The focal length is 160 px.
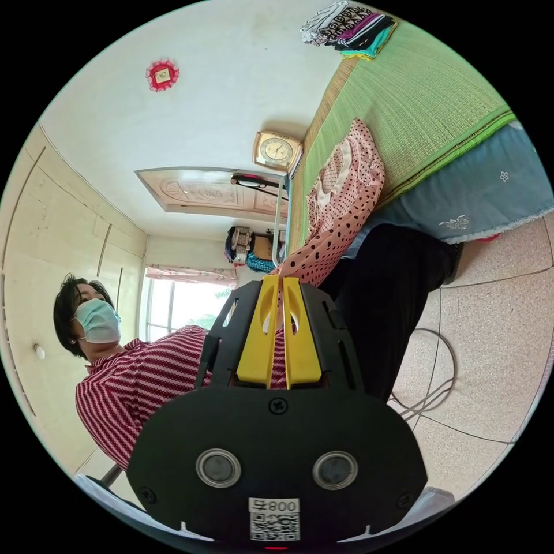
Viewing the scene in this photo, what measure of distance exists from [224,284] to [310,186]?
2614 mm

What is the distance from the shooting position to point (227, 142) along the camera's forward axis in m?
1.050

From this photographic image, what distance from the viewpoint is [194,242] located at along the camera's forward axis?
3129 millimetres

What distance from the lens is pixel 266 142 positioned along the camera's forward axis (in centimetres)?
102.0

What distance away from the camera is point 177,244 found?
3050mm

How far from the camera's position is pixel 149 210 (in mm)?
2045

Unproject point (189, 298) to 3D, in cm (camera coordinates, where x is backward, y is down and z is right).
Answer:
(-319.5, 33.3, -186.8)

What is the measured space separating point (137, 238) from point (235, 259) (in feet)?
7.392

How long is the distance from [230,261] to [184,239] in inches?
49.37

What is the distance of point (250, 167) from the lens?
4.491 feet

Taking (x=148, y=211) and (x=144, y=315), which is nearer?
(x=148, y=211)

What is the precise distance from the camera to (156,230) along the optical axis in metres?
2.732

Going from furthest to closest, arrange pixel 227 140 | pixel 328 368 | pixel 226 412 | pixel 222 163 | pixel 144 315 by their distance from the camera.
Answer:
1. pixel 144 315
2. pixel 222 163
3. pixel 227 140
4. pixel 328 368
5. pixel 226 412

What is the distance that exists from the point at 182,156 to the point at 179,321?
311.9cm

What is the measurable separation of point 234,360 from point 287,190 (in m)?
1.599

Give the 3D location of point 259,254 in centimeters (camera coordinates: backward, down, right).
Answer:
(-271.2, -48.1, -28.3)

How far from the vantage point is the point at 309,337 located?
7.6cm

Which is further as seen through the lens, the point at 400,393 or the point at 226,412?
the point at 400,393

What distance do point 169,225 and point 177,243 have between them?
508 millimetres

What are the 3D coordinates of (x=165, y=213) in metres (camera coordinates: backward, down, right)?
(-2.190, -1.158, -1.855)

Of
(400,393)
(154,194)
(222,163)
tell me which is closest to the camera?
(400,393)

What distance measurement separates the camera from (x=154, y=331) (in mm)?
2991

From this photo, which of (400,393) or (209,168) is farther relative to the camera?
(209,168)
